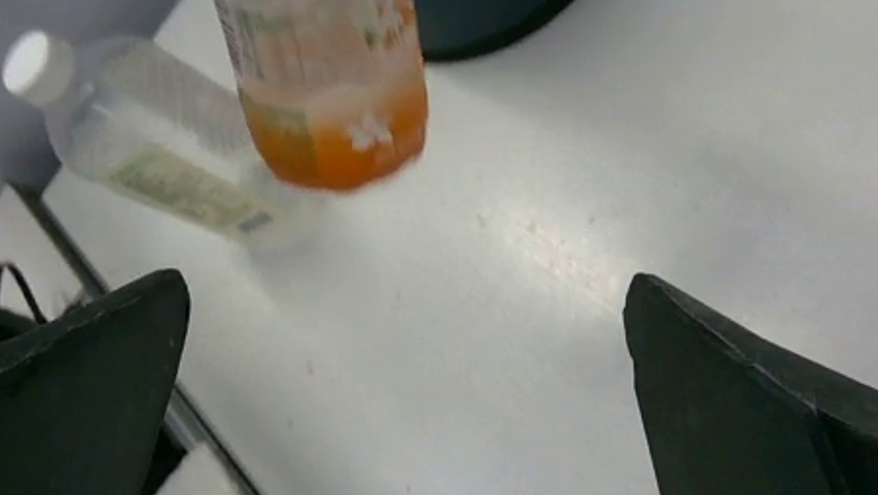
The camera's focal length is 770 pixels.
Does the bottle at <137, 124> lie on the left-hand or right-hand side of the gripper? left
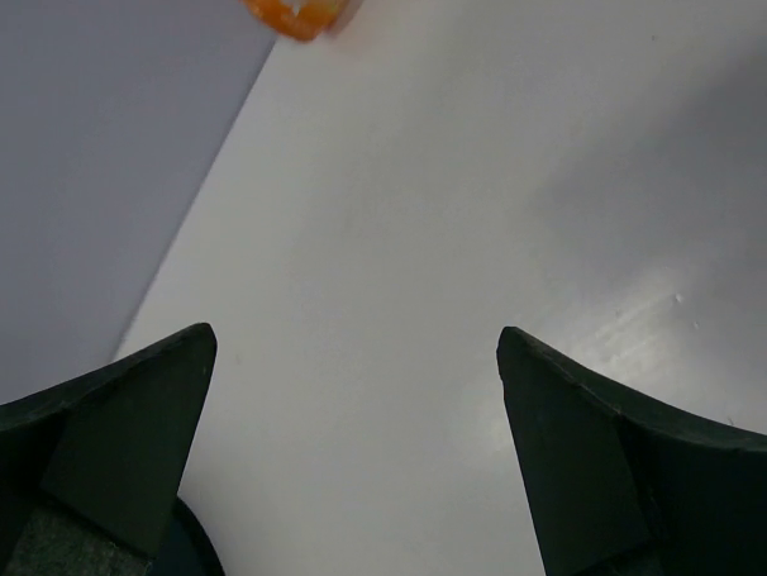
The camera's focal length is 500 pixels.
Does the orange-tinted bottle lie on the left-hand or right-hand side of the gripper? left
